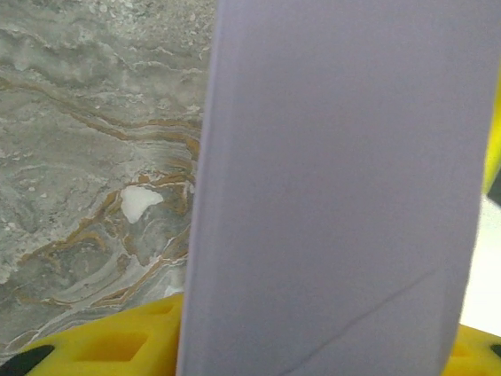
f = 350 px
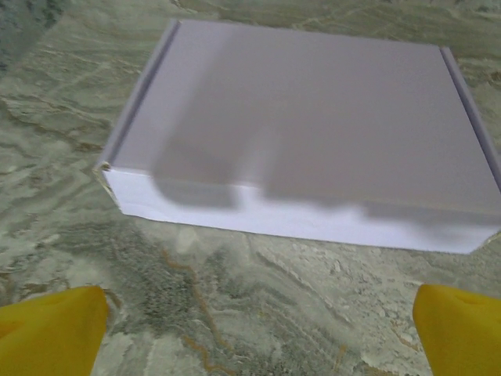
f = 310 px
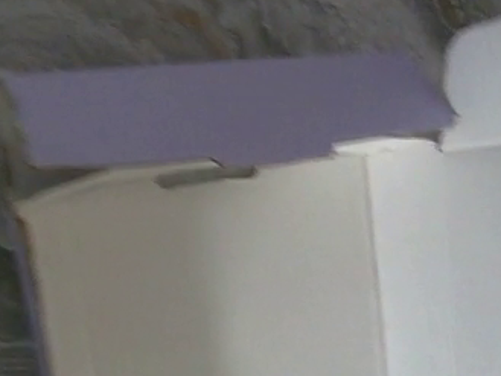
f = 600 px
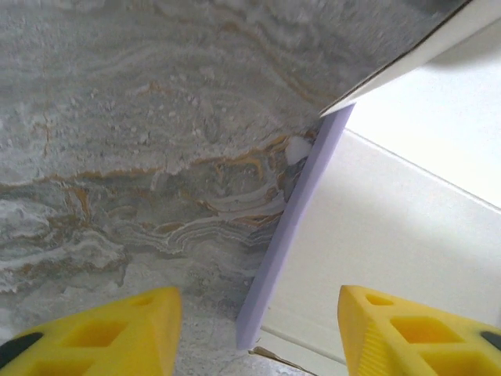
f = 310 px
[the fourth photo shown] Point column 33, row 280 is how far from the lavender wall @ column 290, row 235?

about 5.9 in

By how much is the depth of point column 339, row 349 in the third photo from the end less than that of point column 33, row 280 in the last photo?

1.1 in

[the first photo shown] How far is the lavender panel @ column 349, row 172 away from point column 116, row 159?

about 6.3 in

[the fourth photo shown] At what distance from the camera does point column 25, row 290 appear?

about 6.7 in

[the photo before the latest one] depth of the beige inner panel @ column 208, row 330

about 8.6 in

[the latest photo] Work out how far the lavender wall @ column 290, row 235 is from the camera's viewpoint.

about 7.6 in

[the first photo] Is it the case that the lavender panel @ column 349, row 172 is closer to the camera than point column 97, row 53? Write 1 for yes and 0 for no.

1

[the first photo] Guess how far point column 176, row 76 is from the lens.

about 7.3 in

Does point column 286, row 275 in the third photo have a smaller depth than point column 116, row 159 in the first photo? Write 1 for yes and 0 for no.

0

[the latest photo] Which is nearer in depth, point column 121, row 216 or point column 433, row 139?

point column 121, row 216

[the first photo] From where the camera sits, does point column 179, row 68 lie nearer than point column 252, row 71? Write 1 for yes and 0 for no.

0

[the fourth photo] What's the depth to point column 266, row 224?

about 7.5 in

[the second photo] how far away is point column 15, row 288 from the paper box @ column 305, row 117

about 6.8 in

